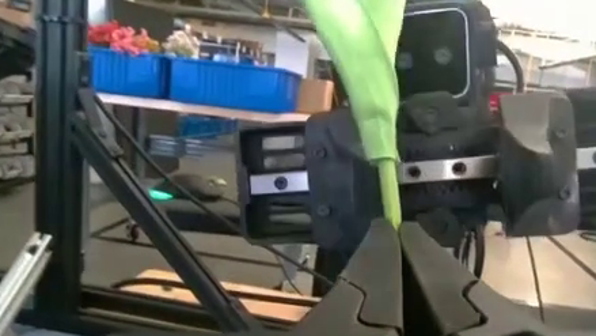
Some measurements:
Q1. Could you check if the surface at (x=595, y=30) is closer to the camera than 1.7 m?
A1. No.

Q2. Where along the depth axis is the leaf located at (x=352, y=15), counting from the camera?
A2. About 0.12 m.

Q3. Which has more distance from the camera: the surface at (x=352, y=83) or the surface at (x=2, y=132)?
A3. The surface at (x=2, y=132).

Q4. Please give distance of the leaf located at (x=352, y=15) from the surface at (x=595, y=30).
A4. About 5.18 m.

